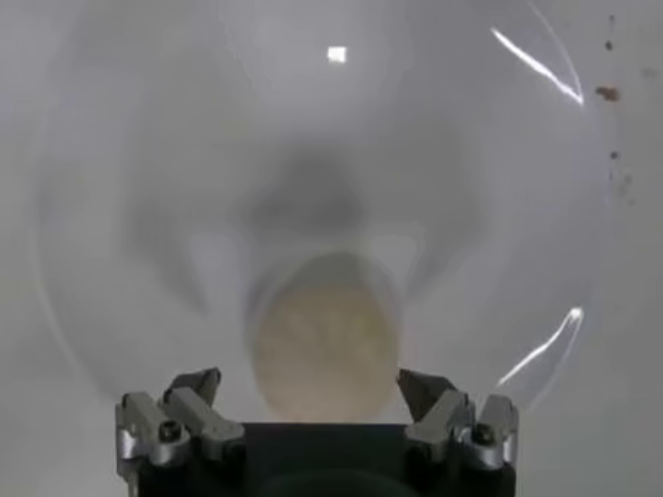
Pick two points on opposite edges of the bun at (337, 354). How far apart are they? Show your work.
Physical size ≈ 8.4 cm
Edges: (252, 354), (397, 354)
Size in pixels = 397 − 252 = 145 px
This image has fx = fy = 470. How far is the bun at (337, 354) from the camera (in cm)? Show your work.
Distance from the camera = focal length × physical size / size in pixels = 470 × 8.4 / 145 = 27.2 cm
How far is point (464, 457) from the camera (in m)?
0.149
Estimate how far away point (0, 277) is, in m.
0.261
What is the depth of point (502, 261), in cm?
27.9
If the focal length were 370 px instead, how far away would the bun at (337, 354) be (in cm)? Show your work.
Distance from the camera = focal length × physical size / size in pixels = 370 × 8.4 / 145 = 21.4 cm
